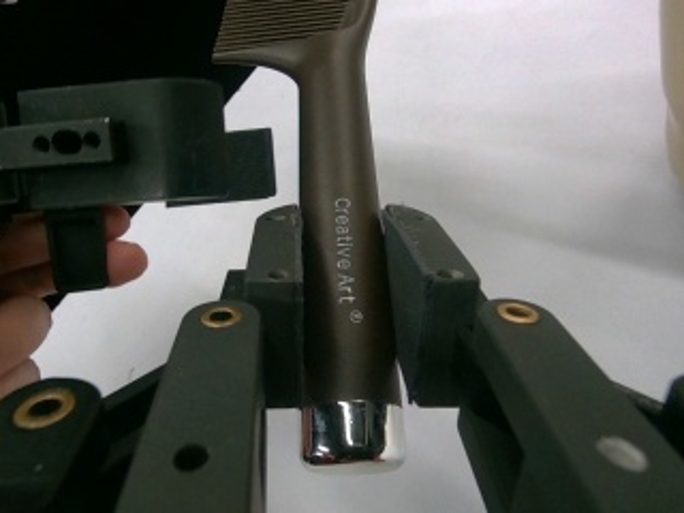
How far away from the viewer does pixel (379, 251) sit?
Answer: The depth is 9.4 cm.
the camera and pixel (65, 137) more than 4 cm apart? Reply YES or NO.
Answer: YES
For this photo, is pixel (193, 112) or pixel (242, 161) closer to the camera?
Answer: It looks like pixel (193, 112) is nearer.
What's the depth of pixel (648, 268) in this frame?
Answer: Approximately 16.6 cm.
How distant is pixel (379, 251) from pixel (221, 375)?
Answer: Approximately 4.7 cm.
